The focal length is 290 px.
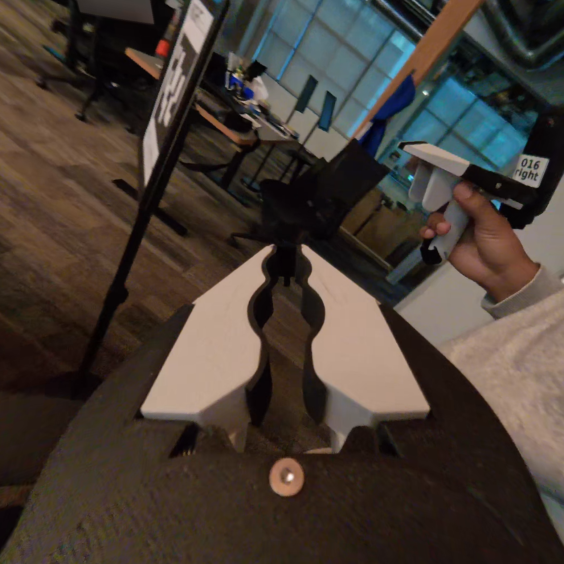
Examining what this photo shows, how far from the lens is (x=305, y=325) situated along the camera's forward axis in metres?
2.09

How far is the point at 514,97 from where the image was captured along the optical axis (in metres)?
4.48

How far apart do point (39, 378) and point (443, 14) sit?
3.02 m

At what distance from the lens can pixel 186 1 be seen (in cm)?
49.3

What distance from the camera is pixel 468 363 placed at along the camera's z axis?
257 millimetres

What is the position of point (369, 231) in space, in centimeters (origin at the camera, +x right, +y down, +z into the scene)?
(125.9, -74.0, 410.7)

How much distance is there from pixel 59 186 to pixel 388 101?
226.5 cm

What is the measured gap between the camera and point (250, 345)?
81 mm

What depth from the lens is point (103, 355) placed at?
120.3 centimetres

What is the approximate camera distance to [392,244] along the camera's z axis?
13.506ft

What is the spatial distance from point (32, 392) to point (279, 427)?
3.162 feet

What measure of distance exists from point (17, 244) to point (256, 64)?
382.9 centimetres

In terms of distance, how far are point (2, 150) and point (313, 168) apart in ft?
6.71

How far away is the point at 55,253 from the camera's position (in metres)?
1.39

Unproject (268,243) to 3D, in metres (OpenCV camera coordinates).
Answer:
(-0.114, -0.355, 2.593)

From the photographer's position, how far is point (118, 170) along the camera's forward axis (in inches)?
83.57

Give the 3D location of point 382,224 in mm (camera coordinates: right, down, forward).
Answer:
(1429, -821, 4038)

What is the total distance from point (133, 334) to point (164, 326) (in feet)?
4.61
